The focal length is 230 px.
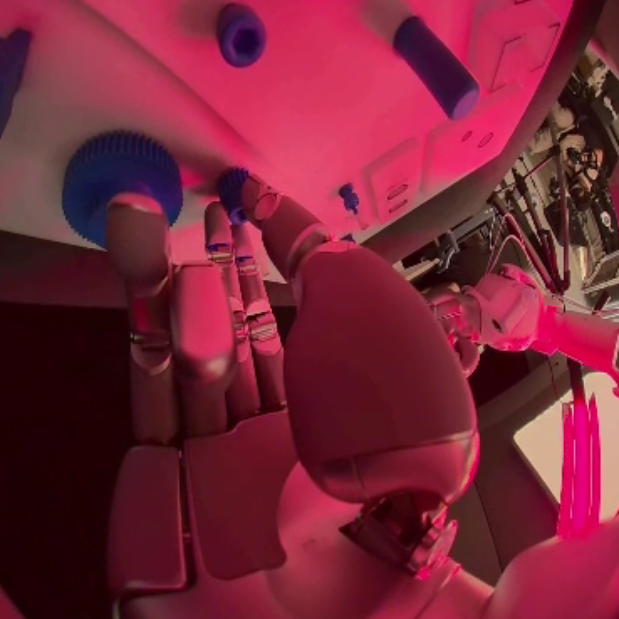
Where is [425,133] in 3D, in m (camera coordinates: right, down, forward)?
(0.096, -0.111, 0.146)

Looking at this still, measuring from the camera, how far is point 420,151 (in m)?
0.167

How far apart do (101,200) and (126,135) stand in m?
0.024

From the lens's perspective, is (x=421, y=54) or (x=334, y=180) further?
(x=334, y=180)

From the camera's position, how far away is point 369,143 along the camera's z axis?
0.448ft

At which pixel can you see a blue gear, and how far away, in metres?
(121, 176), 0.066 metres

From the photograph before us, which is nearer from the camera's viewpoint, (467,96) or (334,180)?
(467,96)

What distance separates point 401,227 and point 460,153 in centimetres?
17.1

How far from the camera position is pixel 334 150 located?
12.9 cm

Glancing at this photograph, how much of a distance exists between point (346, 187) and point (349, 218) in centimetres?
6.6

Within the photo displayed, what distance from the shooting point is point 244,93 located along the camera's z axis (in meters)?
0.065

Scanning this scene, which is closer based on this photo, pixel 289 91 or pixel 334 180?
pixel 289 91

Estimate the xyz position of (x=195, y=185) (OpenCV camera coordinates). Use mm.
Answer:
(-64, -54, 108)

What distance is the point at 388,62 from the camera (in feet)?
0.249

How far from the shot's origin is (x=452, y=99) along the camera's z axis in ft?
0.190

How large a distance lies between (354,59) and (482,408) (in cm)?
315.0

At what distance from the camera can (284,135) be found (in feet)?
0.312

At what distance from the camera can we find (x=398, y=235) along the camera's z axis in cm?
40.4
